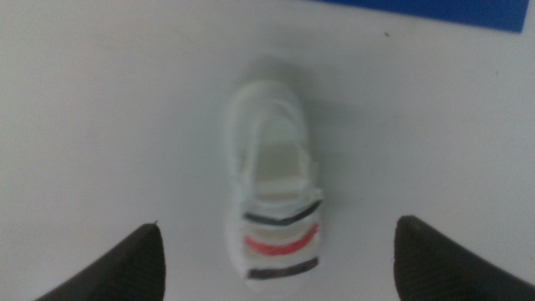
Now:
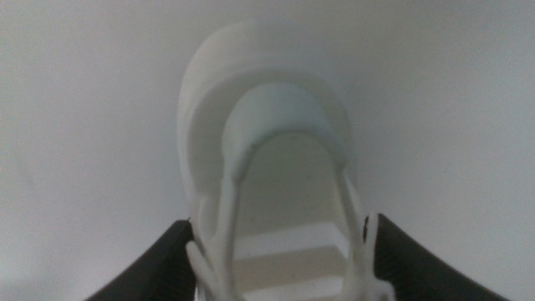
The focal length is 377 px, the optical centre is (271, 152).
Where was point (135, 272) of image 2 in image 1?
on the gripper
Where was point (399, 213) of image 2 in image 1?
[358, 183]
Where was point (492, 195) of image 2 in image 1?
[424, 174]
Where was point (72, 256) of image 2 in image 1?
[97, 200]
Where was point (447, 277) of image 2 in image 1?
on the gripper
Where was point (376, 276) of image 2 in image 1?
on the gripper
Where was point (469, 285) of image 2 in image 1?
on the gripper
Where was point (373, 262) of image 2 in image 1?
on the gripper
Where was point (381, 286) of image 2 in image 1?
on the gripper
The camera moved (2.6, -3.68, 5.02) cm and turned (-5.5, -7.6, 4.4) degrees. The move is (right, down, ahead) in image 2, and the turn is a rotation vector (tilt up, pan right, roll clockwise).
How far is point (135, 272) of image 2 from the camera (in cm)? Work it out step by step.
In image 1: it moves with the camera, so can't triangulate
Depth by eye ≈ 8.6 cm
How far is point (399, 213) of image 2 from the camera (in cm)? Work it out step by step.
In image 1: (358, 183)
Lens distortion: small
With the camera's turn undone = (358, 183) rotated by (5.5, 7.6, -4.4) degrees = (413, 138)
Shift in y = 138 − 213 = -75 px
Pixels from centre = 138 − 152 = -14 px
Depth = (focal length × move down − pixels from centre × move ahead) ÷ shift = (377 × (-3.68) − (-14) × 5.02) ÷ (-75) = (-1387.36 − (-70.28)) ÷ (-75) = -1317.08 ÷ (-75) = 17.6 cm
